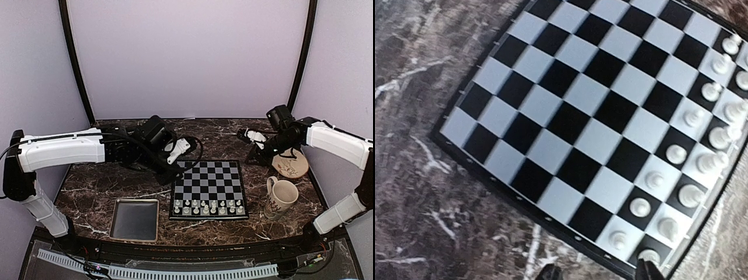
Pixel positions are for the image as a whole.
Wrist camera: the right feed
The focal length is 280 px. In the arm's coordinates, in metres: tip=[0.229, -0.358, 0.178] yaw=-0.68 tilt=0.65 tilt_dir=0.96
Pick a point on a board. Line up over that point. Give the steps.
Board: pixel (608, 86)
Where the gripper would land: (606, 225)
Gap right in the picture: about 0.005 m
Gap up in the picture: about 0.126 m
Picture right, in the arm's axes = (cos(yaw), sin(yaw)) = (cos(-0.68), sin(-0.68)) = (0.778, -0.629)
Picture up, in the arm's axes = (-sin(yaw), cos(yaw)) = (0.629, 0.778)
Move = gap right * picture right + gap up * picture up = 0.005 * (0.778, -0.629) + 0.126 * (0.629, 0.778) = (0.083, 0.095) m
Goal = tip + move = (0.229, -0.358) + (0.083, 0.095) = (0.312, -0.263) m
Distance to move = sqrt(0.083^2 + 0.095^2) = 0.126 m
Lined up before the move (within 0.02 m)? 0.126 >= 0.02, so no
